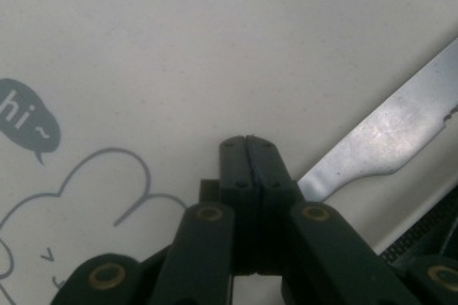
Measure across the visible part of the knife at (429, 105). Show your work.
Real size ≈ 1.9 cm
Edge pixels: (408, 81), (444, 122)
Apparent size = √((444 − 408)² + (122 − 81)²) = 55 px
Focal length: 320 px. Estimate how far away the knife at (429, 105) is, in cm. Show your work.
Distance from the camera = focal length × real size ÷ apparent size = 320 × 1.9 ÷ 55 = 11.1 cm
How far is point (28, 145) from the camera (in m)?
0.114
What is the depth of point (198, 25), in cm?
11.2
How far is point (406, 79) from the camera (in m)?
0.110
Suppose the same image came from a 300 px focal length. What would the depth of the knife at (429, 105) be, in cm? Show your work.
Distance from the camera = focal length × real size ÷ apparent size = 300 × 1.9 ÷ 55 = 10.4 cm
